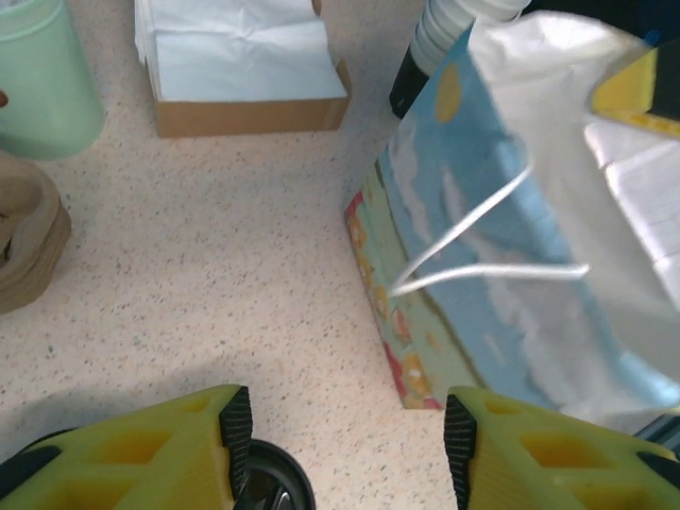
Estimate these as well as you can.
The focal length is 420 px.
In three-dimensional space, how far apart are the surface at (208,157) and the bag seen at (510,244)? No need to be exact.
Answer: roughly 34 centimetres
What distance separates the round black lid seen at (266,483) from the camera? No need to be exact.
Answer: roughly 24 centimetres
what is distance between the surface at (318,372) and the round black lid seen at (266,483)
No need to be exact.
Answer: roughly 16 centimetres
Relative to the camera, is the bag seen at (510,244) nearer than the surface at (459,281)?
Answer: yes
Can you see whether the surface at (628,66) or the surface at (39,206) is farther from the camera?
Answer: the surface at (39,206)
